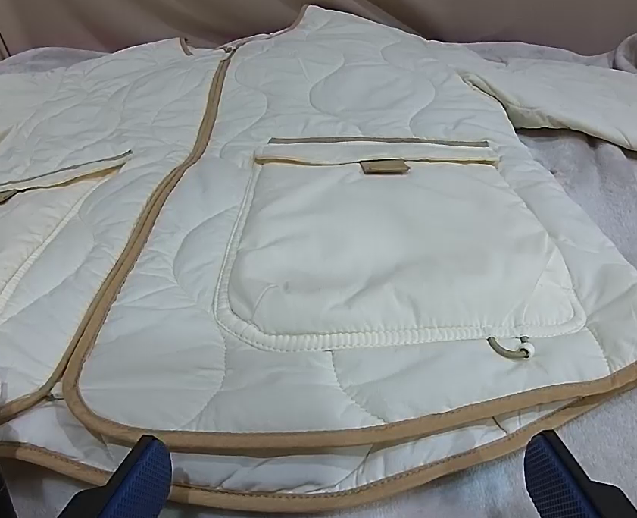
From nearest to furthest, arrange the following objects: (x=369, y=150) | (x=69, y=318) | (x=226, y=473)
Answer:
(x=226, y=473) < (x=69, y=318) < (x=369, y=150)

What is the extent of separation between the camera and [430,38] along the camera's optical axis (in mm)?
523

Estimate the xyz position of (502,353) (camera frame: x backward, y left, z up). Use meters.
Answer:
(-0.148, -0.062, -0.031)

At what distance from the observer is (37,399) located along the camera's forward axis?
0.138 metres

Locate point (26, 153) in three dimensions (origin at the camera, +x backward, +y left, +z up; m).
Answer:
(-0.294, 0.218, 0.083)

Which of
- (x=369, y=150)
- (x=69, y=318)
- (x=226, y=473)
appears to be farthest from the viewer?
(x=369, y=150)

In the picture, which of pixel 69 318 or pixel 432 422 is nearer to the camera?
pixel 432 422

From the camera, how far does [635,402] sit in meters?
0.145

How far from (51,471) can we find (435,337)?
0.144 metres

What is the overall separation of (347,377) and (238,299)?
5.0 cm

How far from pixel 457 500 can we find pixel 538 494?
0.037 m

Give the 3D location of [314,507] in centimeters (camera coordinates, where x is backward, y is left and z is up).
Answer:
(-12.0, 0.2, -7.0)

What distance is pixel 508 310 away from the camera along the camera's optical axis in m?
0.160

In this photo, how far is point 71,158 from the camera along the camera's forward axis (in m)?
0.277

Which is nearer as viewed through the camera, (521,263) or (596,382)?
(596,382)

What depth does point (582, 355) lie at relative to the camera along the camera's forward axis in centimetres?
14.7

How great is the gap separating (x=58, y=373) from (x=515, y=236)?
0.618 feet

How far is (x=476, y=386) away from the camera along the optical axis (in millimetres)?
138

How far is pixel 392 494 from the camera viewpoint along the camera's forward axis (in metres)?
0.121

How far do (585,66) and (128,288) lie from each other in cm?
56.6

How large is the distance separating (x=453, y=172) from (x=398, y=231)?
2.44 inches

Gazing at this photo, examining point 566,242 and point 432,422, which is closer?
point 432,422

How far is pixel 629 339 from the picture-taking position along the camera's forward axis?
0.486ft
